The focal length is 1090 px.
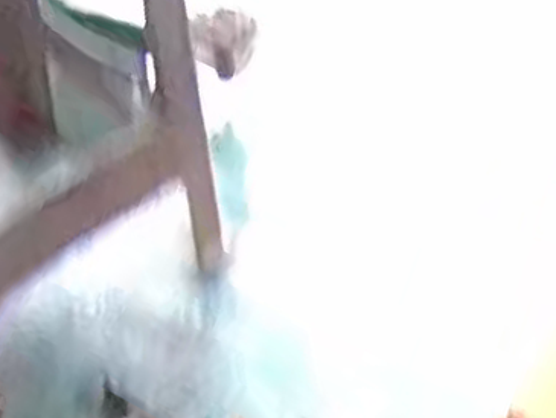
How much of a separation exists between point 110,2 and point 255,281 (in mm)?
515

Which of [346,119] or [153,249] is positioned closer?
[153,249]

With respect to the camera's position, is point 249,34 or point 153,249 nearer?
point 153,249

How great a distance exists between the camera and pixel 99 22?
1.612 meters

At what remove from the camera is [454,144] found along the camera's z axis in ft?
5.747

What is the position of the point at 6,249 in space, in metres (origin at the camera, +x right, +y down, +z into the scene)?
(-0.313, 0.047, 1.249)

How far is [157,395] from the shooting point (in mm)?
1310

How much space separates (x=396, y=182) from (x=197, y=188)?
1.410ft

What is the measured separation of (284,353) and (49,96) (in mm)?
599

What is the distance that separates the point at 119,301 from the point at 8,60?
449mm

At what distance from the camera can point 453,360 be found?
1.401m

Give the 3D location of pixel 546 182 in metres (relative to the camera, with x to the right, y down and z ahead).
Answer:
(0.406, -0.042, 1.707)

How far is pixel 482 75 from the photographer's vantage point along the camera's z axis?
5.837 ft

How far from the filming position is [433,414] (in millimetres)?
1313

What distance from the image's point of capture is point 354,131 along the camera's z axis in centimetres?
179.3

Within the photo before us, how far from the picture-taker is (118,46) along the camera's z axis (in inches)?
65.00

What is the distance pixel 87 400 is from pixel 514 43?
2.995 feet

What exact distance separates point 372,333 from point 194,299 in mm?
235

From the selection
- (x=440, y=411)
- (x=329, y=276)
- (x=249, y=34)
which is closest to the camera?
(x=440, y=411)

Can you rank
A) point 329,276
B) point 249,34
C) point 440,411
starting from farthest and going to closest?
point 249,34 → point 329,276 → point 440,411

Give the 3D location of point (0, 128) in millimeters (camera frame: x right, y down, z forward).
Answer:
(-444, -127, 1717)

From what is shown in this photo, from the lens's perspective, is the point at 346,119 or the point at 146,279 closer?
the point at 146,279

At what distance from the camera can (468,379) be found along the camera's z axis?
1366mm
